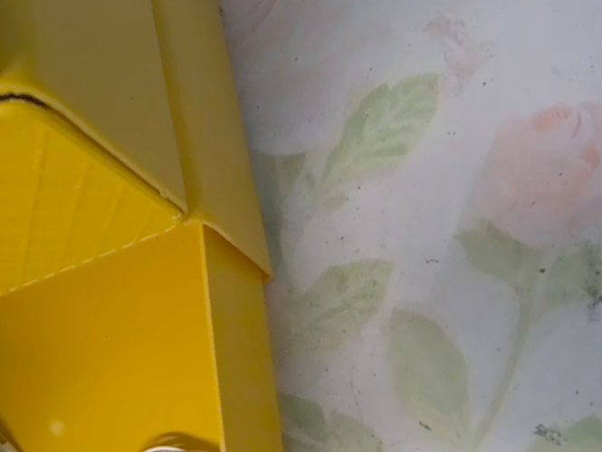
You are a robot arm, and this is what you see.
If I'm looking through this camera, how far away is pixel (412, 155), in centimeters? 24.8
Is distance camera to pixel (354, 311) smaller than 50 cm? Yes.
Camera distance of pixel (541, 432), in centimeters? 20.7
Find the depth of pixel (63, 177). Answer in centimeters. 13.3
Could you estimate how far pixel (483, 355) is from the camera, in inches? 8.6
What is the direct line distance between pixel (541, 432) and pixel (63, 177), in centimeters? 17.0
